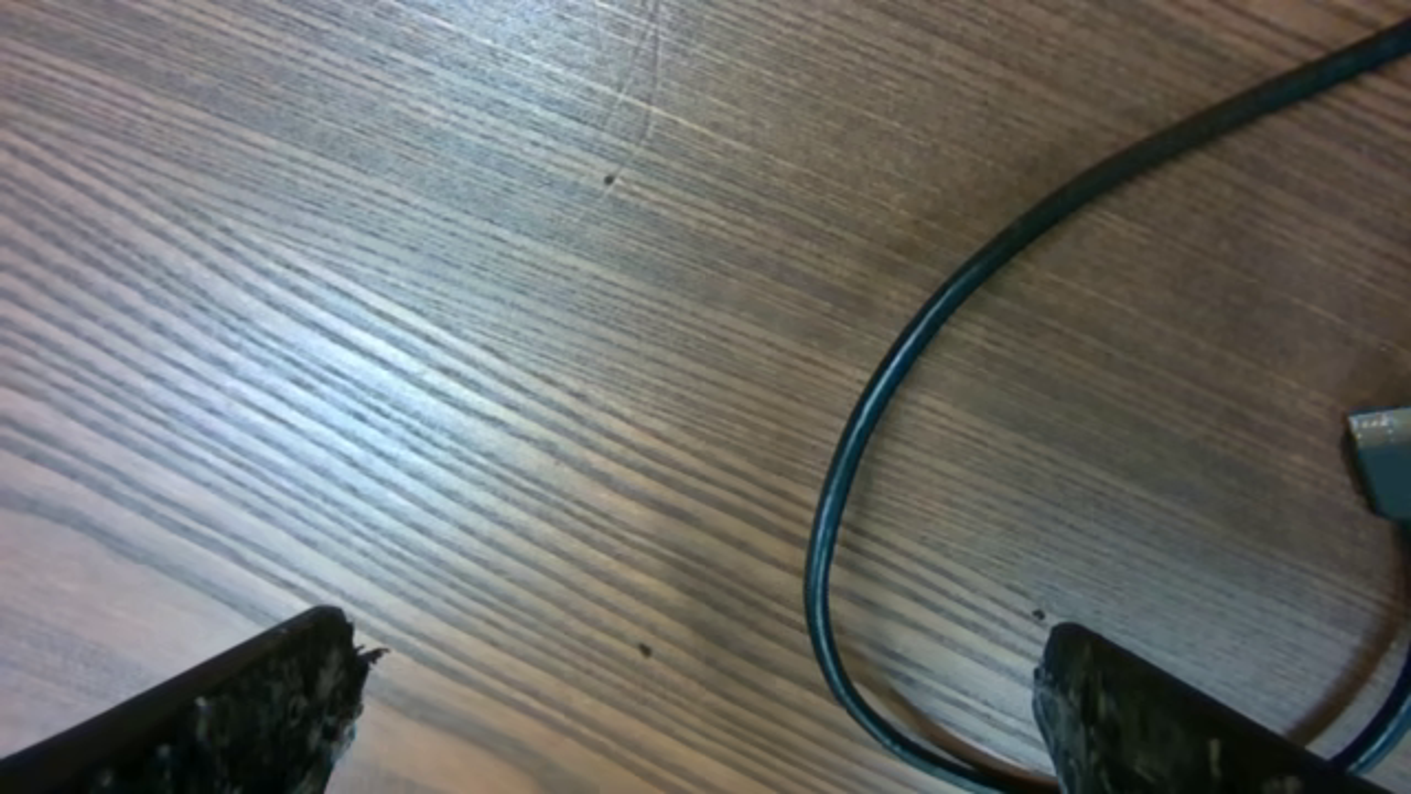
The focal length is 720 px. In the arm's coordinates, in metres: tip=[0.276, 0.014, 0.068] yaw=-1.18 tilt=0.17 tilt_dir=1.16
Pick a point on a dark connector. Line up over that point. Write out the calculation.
Dark connector: at (1379, 428)
Going straight down, the gripper lands at: (742, 431)
Offset right in the image ≈ 0.137 m
Offset up in the image ≈ 0.009 m
Image right, in the arm's axes = (cos(yaw), sin(yaw)) = (cos(-1.18), sin(-1.18)) = (0.381, -0.925)
Image up, in the arm's axes = (-sin(yaw), cos(yaw)) = (0.925, 0.381)
Move = offset right × image right + offset up × image up = 0.137 × (0.381, -0.925) + 0.009 × (0.925, 0.381) = (0.061, -0.123) m
Goal = tip + move = (0.276, 0.014) + (0.061, -0.123) = (0.337, -0.109) m
Length of the move = √(0.061² + (-0.123)²) = 0.137 m
Lined up to begin with (within 0.02 m)? 0.137 ≥ 0.02, so no
